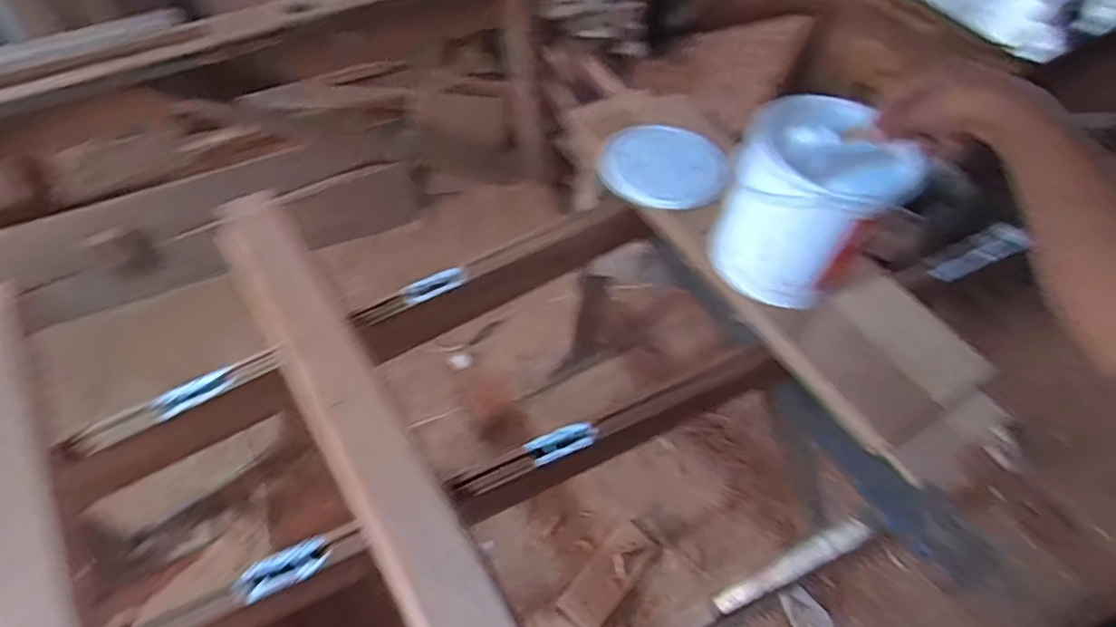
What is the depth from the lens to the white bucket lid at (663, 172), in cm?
89.3
